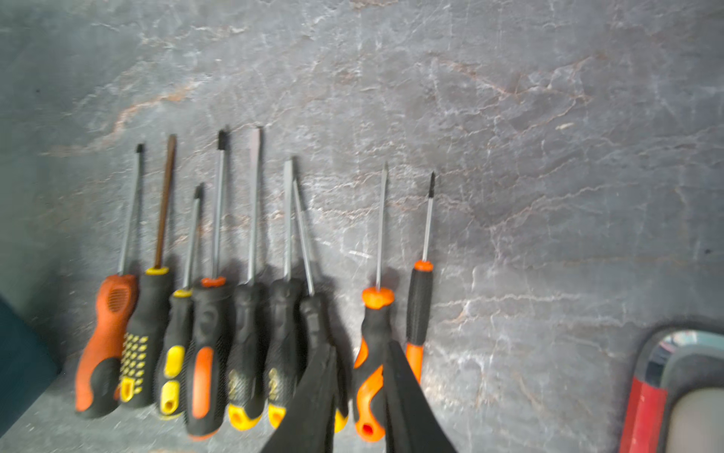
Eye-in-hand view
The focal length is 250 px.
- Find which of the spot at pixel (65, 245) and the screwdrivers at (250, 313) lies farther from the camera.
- The spot at pixel (65, 245).
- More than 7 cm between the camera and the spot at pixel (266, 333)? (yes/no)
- Yes.
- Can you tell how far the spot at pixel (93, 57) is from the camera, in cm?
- About 21.7 cm.
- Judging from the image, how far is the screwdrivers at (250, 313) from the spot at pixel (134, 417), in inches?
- About 6.5 in.
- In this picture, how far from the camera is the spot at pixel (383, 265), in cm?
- About 16.4 cm.
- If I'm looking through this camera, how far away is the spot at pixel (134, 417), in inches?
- About 8.5 in.
